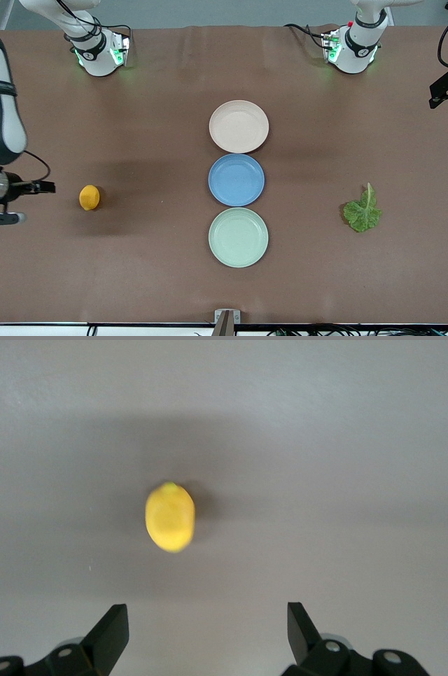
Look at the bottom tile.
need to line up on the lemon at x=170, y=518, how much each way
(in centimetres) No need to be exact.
Left by 6 cm, up by 3 cm.

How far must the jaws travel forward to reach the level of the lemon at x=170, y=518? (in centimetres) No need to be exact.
Approx. 18 cm.

